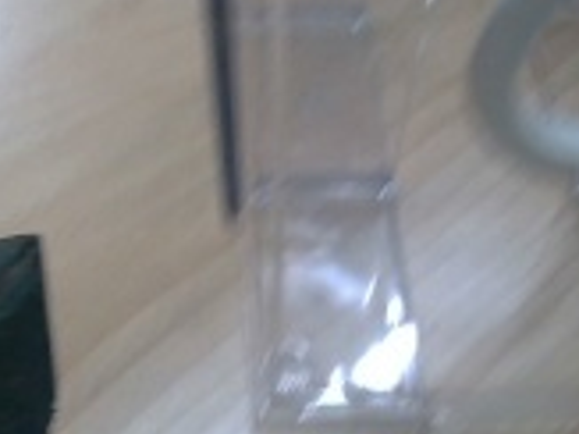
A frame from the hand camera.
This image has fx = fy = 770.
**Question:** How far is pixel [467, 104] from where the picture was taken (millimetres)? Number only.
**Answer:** 255

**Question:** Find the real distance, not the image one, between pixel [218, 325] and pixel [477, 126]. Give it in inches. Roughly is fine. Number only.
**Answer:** 4

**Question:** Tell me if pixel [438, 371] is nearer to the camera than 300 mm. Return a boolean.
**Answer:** True

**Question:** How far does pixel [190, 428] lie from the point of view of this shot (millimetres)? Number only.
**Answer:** 181

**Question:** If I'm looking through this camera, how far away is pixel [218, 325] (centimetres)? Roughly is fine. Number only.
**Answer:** 20

